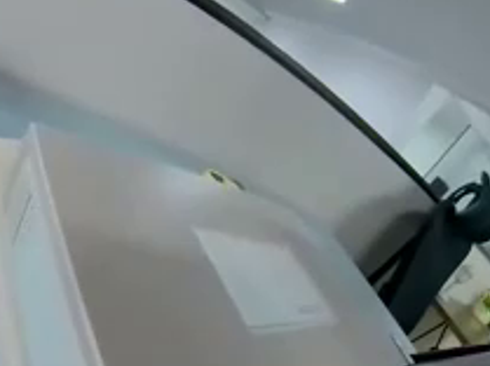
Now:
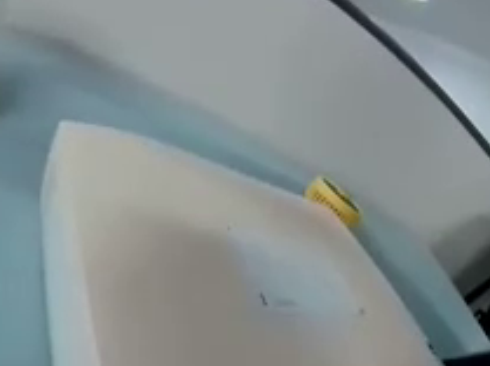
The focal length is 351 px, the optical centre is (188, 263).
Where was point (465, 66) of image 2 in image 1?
[382, 64]
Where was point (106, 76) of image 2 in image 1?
[24, 93]
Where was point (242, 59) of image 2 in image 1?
[143, 73]
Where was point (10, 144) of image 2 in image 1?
out of view
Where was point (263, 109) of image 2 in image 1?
[165, 115]
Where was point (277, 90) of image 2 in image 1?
[176, 98]
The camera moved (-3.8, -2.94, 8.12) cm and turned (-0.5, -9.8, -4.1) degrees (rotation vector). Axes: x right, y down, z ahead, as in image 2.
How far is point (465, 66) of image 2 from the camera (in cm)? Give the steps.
Match in image 1: (382, 64)
Lens distortion: too large to triangulate
Estimated depth ≈ 346.5 cm
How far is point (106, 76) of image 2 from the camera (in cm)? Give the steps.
Match in image 1: (24, 93)
Lens distortion: too large to triangulate
Estimated depth ≈ 42.8 cm
